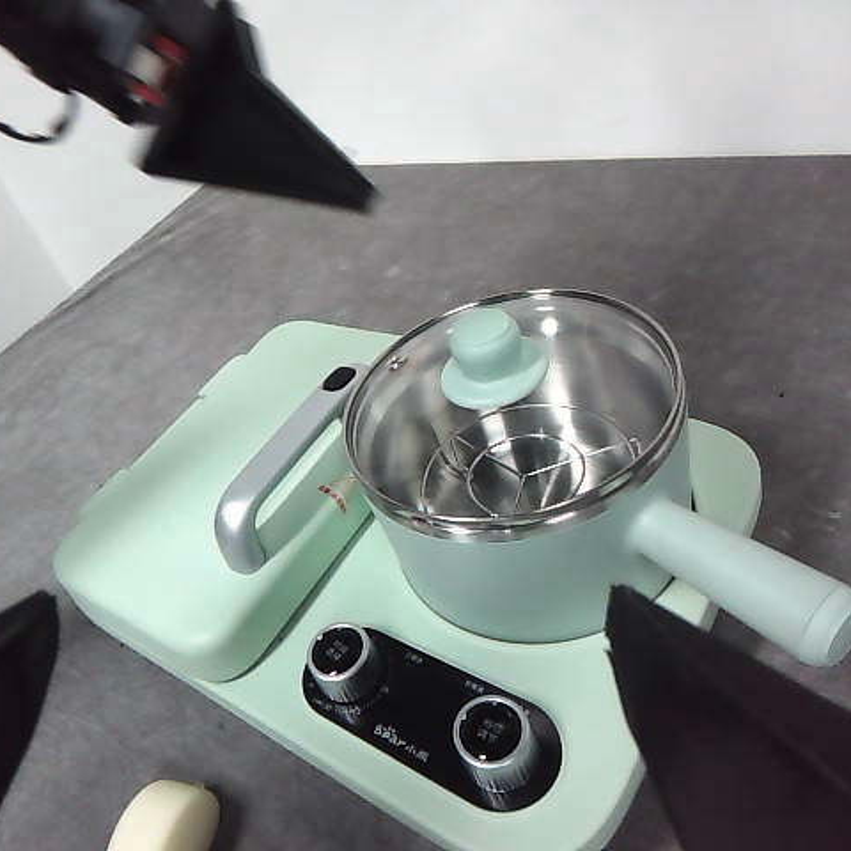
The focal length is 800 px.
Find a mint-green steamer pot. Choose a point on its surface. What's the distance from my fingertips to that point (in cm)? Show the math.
Where the fingertips would meet: at (338, 614), depth ~ 12.3 cm
Mint-green steamer pot: at (516, 429), depth ~ 39.8 cm
Ahead = object depth - fingertip depth = 39.8 - 12.3 = 27.5 cm
Right of the fingertips ~ 9.1 cm
Down from the fingertips ~ -2.6 cm
Total distance = sqrt(ahead**2 + right**2 + down**2) = sqrt(27.5**2 + 9.1**2 + (-2.6)**2) = 29.1 cm
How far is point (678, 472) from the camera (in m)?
0.340
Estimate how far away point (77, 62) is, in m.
0.290
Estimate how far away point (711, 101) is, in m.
0.694
